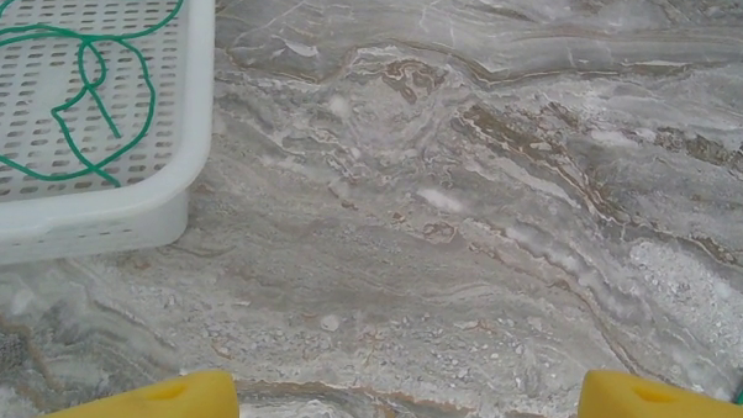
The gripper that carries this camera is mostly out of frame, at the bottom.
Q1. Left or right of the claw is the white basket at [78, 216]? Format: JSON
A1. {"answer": "left"}

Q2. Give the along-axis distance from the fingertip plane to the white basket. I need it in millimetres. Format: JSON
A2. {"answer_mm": 104}

